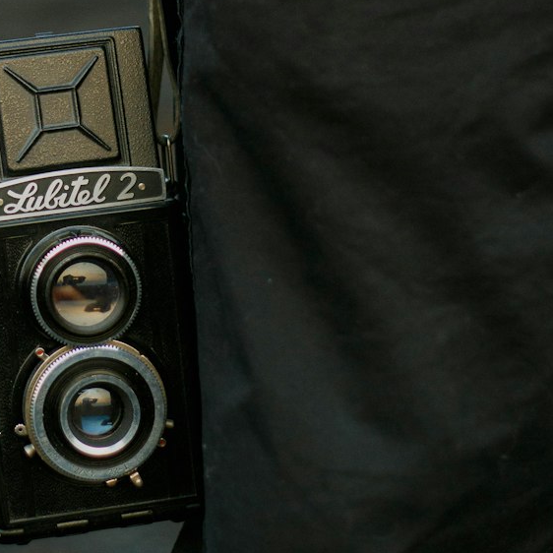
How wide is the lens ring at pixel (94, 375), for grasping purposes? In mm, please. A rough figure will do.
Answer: ~50 millimeters
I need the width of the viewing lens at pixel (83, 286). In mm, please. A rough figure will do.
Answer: ~43 millimeters
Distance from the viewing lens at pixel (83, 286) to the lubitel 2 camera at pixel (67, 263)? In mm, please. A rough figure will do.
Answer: ~11 millimeters
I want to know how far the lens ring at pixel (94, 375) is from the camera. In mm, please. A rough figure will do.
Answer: ~765 millimeters
